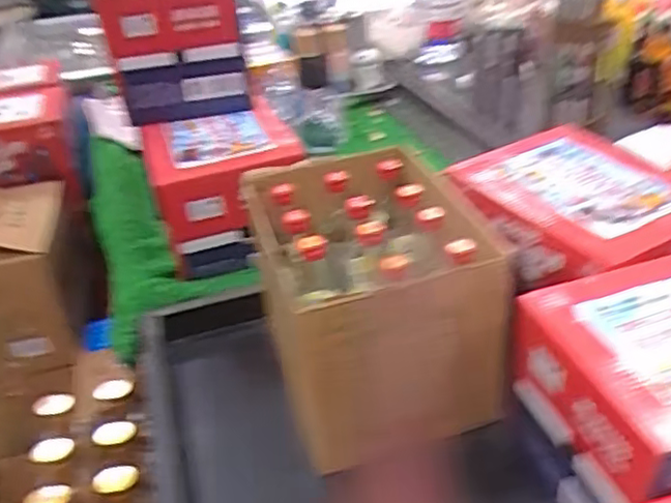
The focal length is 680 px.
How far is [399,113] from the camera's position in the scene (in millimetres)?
1562

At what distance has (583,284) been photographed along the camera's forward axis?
715 mm

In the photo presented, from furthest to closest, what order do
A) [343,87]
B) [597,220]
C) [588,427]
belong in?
1. [343,87]
2. [597,220]
3. [588,427]

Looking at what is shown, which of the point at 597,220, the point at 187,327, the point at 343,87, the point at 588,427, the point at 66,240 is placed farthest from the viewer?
the point at 343,87

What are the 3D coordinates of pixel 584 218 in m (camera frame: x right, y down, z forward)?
(0.301, -0.039, 0.812)

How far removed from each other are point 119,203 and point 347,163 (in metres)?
0.490

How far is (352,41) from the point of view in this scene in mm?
1591

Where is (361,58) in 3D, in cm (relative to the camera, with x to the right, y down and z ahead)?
(6.2, -44.6, 156.7)

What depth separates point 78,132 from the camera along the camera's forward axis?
4.593 ft

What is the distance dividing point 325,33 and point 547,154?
0.773m

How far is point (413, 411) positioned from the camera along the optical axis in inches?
31.00

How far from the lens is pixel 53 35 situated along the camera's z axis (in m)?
2.243

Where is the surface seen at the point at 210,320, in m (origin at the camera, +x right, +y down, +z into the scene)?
(-0.185, 0.102, 1.027)

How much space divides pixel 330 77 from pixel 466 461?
98.8 centimetres

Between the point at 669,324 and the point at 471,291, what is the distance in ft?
0.647

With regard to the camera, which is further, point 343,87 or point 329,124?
point 343,87

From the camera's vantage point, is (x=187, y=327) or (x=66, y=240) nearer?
(x=187, y=327)

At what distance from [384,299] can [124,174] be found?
69.8 cm

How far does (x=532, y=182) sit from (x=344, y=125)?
59.2cm

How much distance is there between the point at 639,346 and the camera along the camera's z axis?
645 millimetres

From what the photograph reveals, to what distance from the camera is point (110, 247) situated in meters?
1.179

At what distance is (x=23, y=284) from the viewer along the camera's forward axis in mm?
1183

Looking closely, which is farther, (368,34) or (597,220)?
(368,34)
